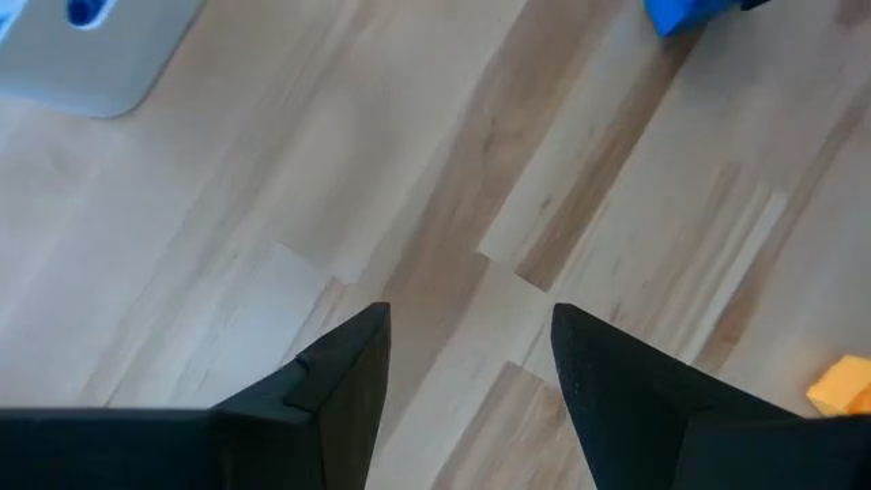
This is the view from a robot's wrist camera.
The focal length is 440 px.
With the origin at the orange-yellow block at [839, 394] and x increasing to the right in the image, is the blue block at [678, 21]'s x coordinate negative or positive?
negative
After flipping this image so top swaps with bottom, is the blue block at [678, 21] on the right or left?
right
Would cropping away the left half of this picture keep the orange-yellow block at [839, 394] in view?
yes
